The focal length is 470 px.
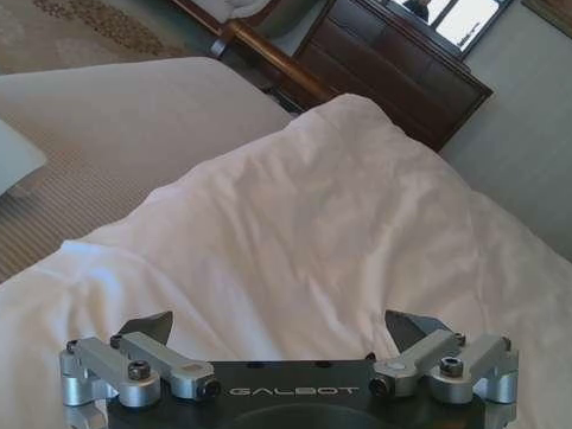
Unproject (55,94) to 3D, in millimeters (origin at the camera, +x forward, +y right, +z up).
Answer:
(860, -440, 230)

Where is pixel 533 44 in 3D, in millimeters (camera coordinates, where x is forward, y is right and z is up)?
(3037, 1553, 1074)

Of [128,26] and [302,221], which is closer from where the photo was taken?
[302,221]

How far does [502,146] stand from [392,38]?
3.695 ft

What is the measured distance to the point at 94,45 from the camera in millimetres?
2171

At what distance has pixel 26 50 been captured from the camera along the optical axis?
70.54 inches

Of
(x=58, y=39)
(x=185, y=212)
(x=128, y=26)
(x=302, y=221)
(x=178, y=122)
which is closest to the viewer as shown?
(x=185, y=212)

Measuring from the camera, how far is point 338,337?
1.680ft

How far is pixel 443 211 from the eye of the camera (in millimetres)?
1092

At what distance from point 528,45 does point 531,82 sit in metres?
0.230

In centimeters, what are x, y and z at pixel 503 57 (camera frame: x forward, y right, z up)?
(310.2, 140.0, 101.6)

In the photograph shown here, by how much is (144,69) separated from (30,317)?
103.0 centimetres

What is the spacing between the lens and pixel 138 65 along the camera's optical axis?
3.909 ft

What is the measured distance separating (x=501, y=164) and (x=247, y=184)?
314.9 cm

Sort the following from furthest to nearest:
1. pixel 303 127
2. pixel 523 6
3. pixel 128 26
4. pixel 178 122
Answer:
1. pixel 523 6
2. pixel 128 26
3. pixel 178 122
4. pixel 303 127

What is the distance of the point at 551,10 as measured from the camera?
2944 mm

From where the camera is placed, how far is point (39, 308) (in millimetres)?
300

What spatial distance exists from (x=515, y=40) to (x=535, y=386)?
2.926m

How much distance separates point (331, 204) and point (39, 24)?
6.252 ft

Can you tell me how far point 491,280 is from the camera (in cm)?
93.6

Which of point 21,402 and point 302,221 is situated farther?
point 302,221

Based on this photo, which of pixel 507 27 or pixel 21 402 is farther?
pixel 507 27

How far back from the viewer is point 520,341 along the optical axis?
80.0cm
